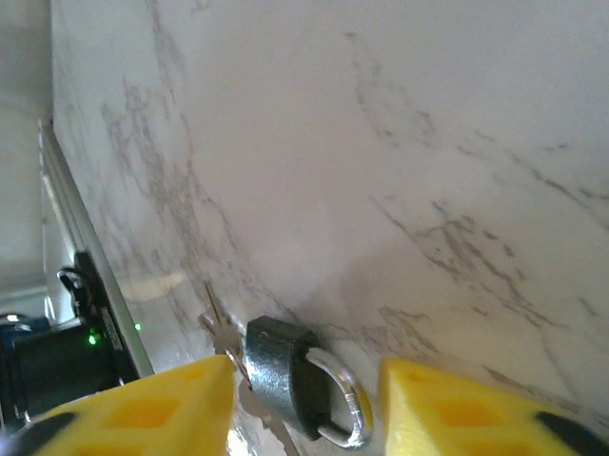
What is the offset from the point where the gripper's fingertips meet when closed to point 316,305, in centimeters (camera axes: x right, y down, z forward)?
(0.3, -1.3, 2.2)

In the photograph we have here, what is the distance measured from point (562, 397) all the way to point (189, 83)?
0.161 meters

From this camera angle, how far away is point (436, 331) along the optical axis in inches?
3.36

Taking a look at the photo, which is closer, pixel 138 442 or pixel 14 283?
pixel 138 442

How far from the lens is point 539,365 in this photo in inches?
2.75

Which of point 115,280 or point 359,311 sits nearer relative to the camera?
point 359,311

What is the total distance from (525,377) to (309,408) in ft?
0.204

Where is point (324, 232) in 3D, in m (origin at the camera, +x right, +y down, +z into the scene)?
(0.006, 0.000, 0.109)

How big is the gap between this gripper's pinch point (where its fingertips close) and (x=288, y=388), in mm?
20

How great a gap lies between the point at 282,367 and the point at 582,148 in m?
0.090

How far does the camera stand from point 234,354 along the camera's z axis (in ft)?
0.516

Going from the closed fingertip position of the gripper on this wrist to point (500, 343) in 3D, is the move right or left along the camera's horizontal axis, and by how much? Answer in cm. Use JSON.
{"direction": "right", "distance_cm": 3.9}

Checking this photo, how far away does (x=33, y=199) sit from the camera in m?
0.527

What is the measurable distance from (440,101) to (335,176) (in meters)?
0.034

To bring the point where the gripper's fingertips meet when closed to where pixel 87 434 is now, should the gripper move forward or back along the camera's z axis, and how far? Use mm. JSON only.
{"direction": "back", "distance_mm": 34}

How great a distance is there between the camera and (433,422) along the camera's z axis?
0.063m

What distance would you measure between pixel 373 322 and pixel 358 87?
0.198ft

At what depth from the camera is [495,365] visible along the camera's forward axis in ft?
0.249

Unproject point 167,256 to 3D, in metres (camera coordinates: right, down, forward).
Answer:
(-0.074, 0.014, 0.202)

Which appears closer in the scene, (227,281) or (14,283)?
(227,281)

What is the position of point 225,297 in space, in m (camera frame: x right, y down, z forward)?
(-0.033, 0.028, 0.159)

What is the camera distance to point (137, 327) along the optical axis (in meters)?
0.265

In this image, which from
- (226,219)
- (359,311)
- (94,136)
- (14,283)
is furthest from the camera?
(14,283)

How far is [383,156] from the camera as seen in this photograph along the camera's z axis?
0.090m

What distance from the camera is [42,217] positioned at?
0.550m

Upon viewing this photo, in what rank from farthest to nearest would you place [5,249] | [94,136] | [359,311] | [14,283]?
[14,283] → [5,249] → [94,136] → [359,311]
